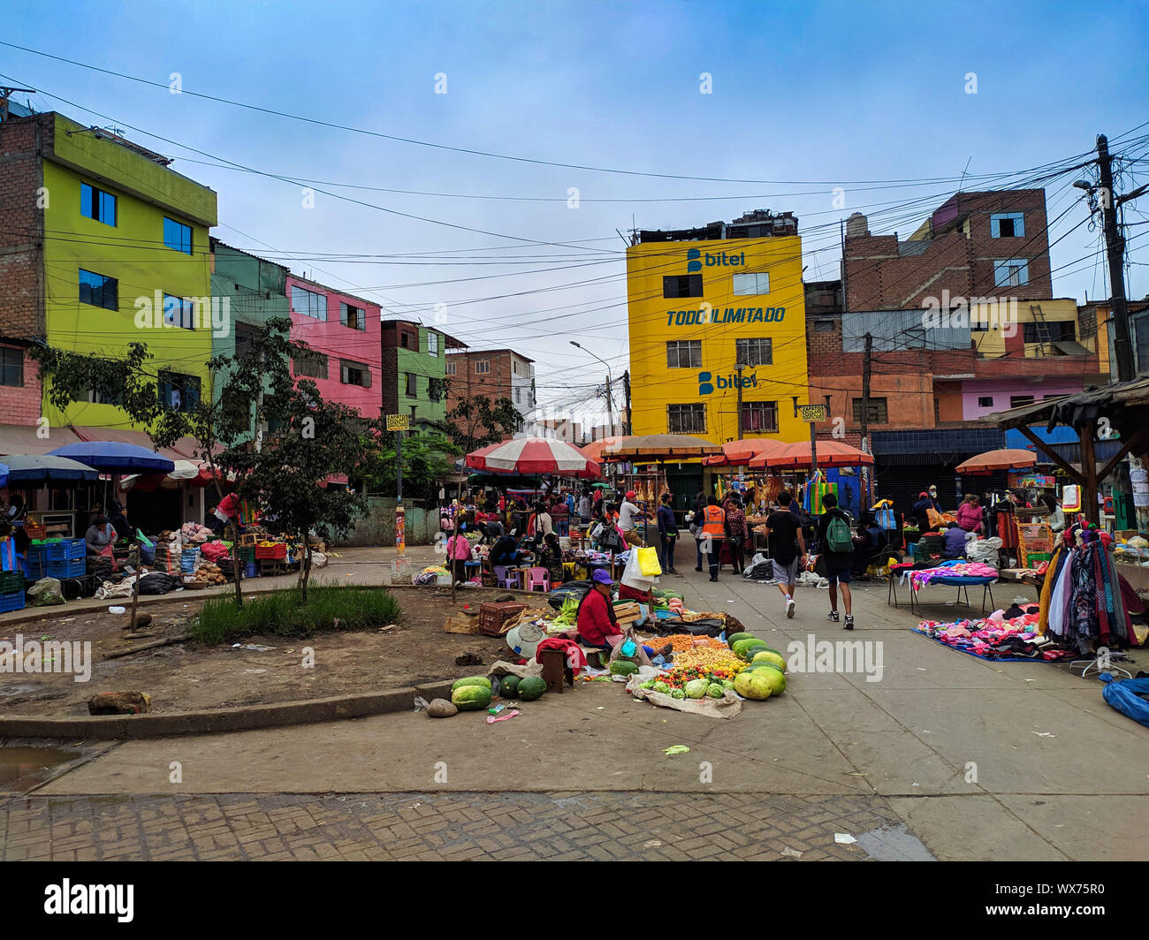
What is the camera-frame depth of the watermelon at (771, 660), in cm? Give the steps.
Edges: (752, 657), (786, 664)
True size across the view ≈ 37.2 cm
Apparent size = √((786 − 752)² + (664 − 657)²) = 35 px
Focal length ≈ 740 px
Depth = focal length × true size ÷ apparent size = 740 × 37.2 ÷ 35 = 786.5 cm
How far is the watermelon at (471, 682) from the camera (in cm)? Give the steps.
Edges: (451, 684), (491, 685)
True size across the view ≈ 39.3 cm
Apparent size = √((491 − 451)² + (685 − 684)²) = 40 px
Depth = focal length × true size ÷ apparent size = 740 × 39.3 ÷ 40 = 727.0 cm
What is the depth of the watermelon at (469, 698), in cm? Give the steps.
Edges: (451, 697), (491, 697)
True size across the view ≈ 38.4 cm
Apparent size = 491 − 451 = 40 px
Depth = focal length × true size ÷ apparent size = 740 × 38.4 ÷ 40 = 710.4 cm
